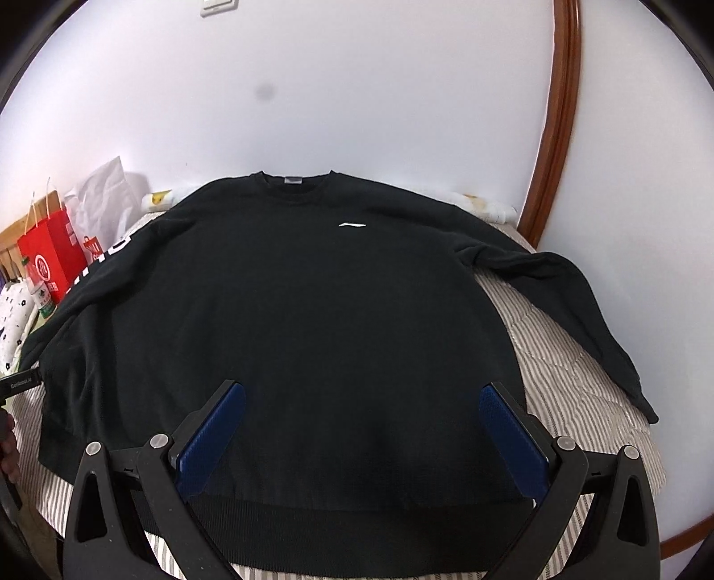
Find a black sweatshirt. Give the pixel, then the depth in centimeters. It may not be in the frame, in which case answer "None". (313, 321), 25.8 centimeters
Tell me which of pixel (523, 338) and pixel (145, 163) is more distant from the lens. pixel (145, 163)
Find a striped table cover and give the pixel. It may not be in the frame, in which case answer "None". (571, 384)
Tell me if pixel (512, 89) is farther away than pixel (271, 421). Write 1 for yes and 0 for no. 1
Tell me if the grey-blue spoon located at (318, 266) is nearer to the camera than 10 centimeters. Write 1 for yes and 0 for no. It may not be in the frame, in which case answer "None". None
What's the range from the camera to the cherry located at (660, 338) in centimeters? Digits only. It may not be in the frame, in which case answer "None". None
